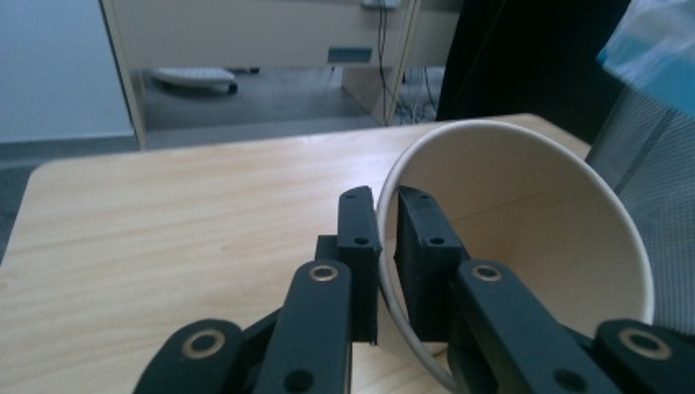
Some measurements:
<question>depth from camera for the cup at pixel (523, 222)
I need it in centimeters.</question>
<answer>about 16.8 centimeters</answer>
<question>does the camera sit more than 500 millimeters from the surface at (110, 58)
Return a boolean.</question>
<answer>true</answer>
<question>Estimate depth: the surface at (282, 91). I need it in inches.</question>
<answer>about 82.7 inches</answer>
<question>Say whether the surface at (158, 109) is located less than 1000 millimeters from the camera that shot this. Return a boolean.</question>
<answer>false</answer>
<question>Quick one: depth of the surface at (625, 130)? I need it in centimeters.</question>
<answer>about 29.7 centimeters</answer>
